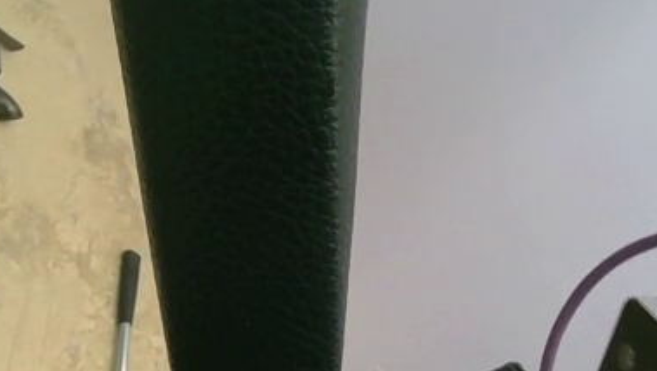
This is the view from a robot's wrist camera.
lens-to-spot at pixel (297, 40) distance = 76mm
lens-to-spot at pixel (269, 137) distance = 81mm
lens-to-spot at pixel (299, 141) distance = 82mm
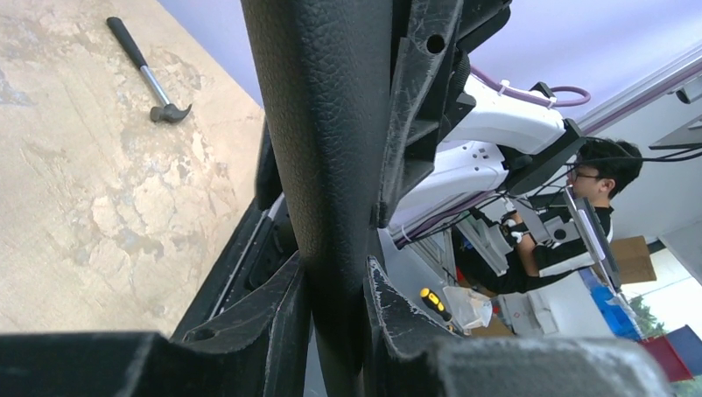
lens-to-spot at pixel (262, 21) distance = 71mm
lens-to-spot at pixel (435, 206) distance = 802mm
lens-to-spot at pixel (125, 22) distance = 532mm
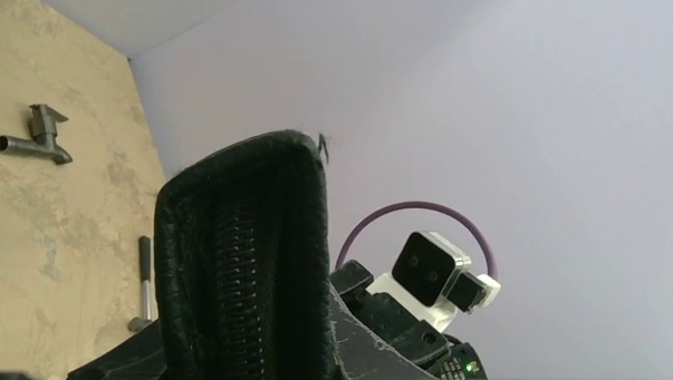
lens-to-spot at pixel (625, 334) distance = 734mm
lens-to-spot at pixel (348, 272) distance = 328mm
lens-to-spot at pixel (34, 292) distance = 483mm
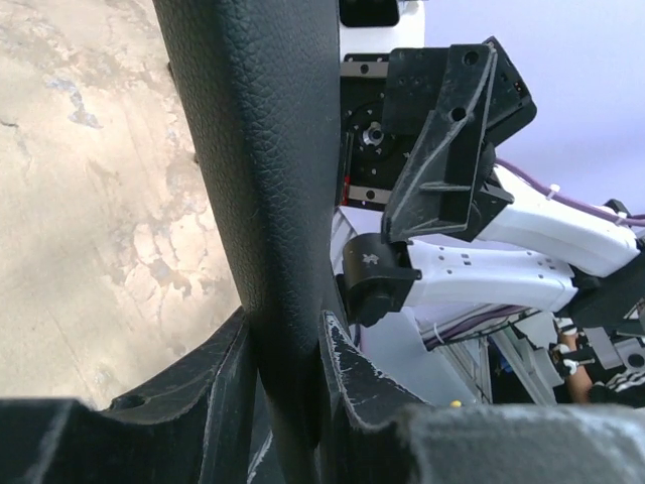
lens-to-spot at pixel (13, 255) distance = 295mm
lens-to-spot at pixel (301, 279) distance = 99mm
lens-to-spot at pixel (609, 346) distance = 744mm
